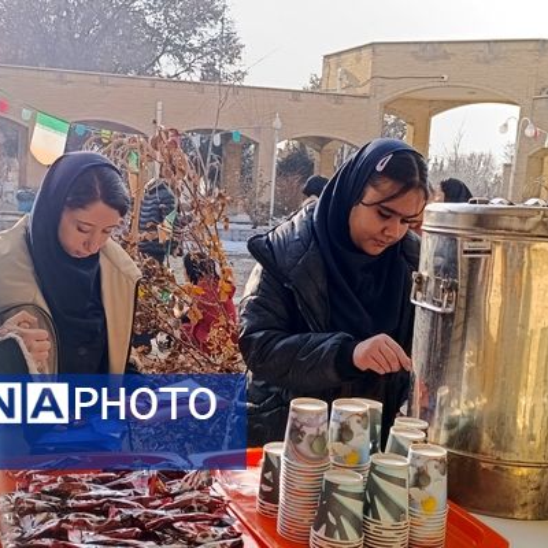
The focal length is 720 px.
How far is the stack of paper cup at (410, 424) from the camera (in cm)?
98.8
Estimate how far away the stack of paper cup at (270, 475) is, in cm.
92.9
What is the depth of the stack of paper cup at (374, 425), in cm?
97.7
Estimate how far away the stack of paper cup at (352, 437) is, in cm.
89.4
